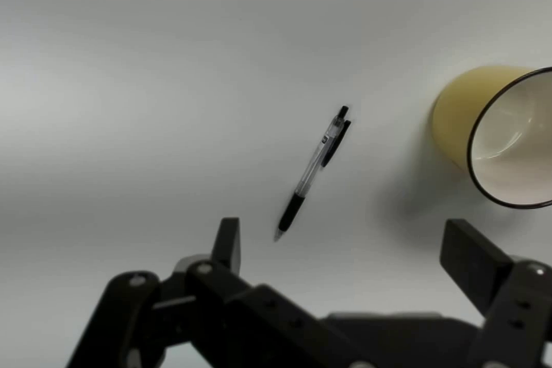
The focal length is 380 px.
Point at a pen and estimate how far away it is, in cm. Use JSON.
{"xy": [335, 128], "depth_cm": 33.7}
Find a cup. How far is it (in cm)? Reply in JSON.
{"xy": [516, 115], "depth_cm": 32.4}
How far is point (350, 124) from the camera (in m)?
0.338
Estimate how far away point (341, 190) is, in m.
0.363
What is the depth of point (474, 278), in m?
0.135
